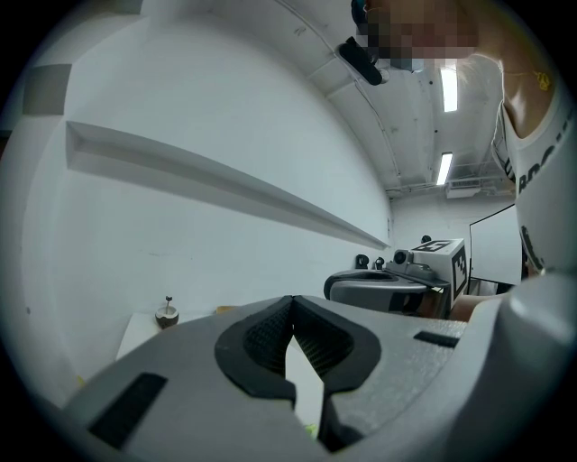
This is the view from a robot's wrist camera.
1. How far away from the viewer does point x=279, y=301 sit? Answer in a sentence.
The camera sees point x=279, y=301 at a depth of 0.099 meters.
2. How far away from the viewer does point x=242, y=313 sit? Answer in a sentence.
The camera sees point x=242, y=313 at a depth of 0.078 meters.
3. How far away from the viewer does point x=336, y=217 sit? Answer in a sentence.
The camera sees point x=336, y=217 at a depth of 1.213 meters.
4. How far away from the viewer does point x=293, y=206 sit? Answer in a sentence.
The camera sees point x=293, y=206 at a depth of 1.039 meters.
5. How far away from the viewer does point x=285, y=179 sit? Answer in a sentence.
The camera sees point x=285, y=179 at a depth of 0.797 meters.
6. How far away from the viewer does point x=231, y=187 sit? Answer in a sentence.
The camera sees point x=231, y=187 at a depth of 0.716 meters.
